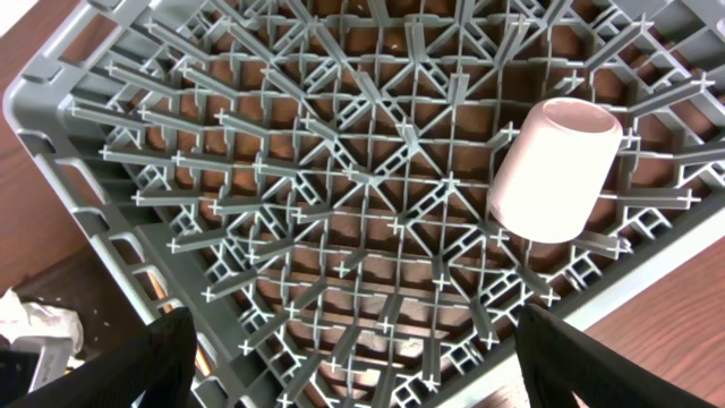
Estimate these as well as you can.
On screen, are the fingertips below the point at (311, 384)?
no
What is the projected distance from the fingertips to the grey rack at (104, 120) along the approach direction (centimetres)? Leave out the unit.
29.9
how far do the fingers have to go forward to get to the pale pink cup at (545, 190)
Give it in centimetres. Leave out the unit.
16.0
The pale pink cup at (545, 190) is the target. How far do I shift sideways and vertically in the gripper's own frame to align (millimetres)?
126 right, then 26 down
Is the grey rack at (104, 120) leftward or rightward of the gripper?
left
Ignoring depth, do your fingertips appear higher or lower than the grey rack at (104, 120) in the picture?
lower
